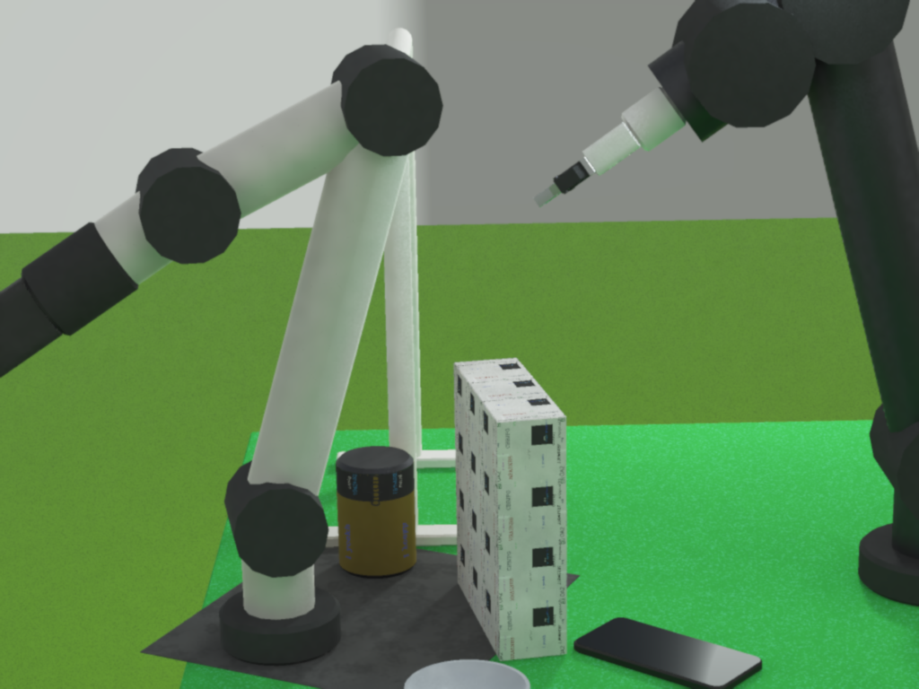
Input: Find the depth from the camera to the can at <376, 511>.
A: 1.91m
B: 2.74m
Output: A
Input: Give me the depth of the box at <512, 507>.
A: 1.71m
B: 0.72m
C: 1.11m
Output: A
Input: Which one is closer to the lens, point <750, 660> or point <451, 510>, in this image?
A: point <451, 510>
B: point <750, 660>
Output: B
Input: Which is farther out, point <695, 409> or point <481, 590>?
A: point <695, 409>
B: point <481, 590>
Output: A
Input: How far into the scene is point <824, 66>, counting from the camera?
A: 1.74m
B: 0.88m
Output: A
